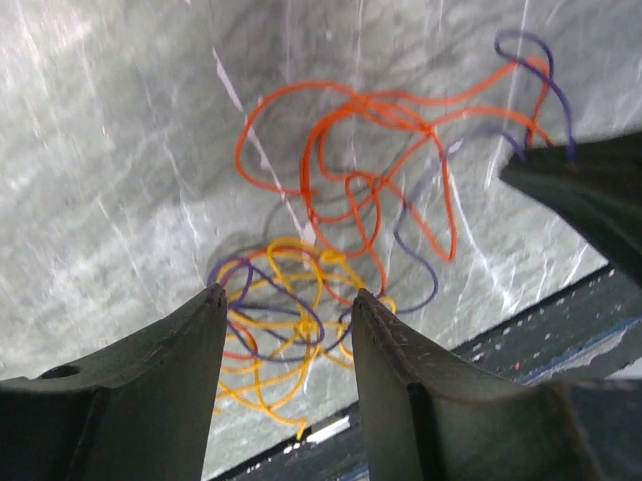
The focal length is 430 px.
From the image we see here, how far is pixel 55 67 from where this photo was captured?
0.466 ft

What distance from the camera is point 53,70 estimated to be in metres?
0.142

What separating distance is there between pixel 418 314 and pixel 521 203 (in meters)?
0.084

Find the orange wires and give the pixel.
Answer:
(374, 105)

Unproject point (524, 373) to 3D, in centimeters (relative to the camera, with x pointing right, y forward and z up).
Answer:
(14.9, 32.1, -9.8)

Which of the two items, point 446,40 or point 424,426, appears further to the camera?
point 446,40

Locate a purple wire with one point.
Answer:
(558, 95)

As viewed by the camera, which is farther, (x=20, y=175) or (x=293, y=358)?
(x=293, y=358)

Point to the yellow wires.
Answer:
[304, 325]

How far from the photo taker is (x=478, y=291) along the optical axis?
0.263 metres

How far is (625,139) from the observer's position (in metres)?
0.145

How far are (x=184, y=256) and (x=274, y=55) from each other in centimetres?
9.2

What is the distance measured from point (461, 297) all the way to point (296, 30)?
177mm

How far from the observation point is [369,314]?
4.46 inches

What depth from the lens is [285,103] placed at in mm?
173

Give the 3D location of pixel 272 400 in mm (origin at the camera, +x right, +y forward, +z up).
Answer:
(-29, 251, -94)

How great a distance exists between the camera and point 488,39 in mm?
188

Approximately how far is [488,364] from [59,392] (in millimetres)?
295

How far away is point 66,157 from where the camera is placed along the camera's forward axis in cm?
15.6

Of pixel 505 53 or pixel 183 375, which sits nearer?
pixel 183 375

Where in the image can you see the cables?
(354,180)
